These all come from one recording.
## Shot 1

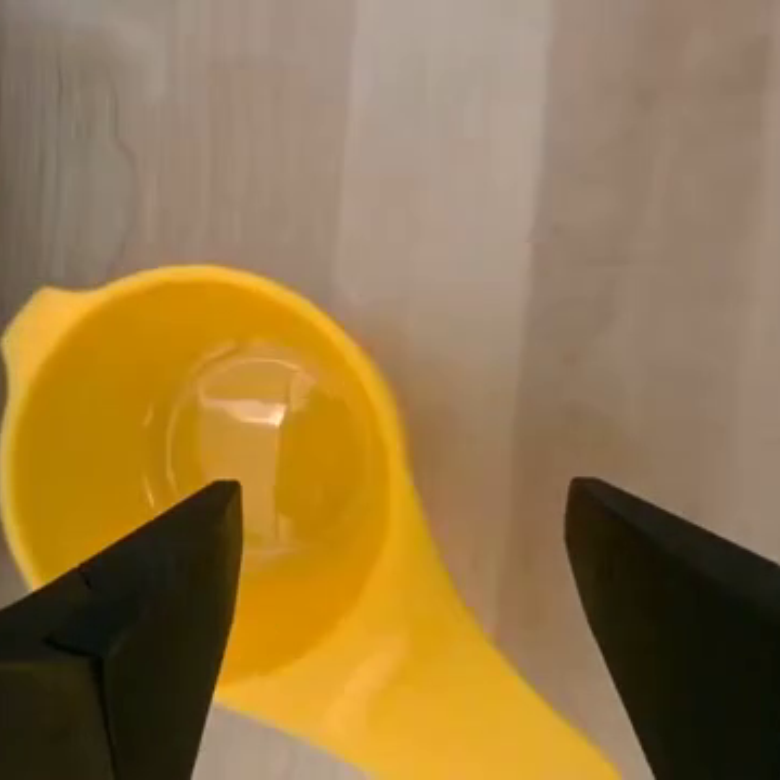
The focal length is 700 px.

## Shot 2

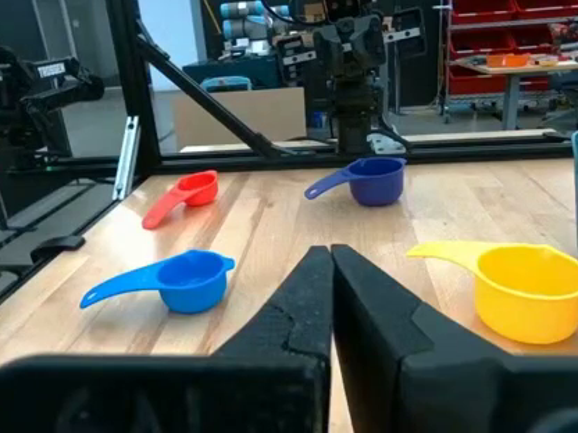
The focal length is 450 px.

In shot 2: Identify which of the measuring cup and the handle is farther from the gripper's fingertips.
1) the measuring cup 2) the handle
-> 2
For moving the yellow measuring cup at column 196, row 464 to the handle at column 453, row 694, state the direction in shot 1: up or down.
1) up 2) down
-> 2
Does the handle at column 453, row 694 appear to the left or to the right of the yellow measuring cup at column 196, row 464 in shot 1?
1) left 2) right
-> 2
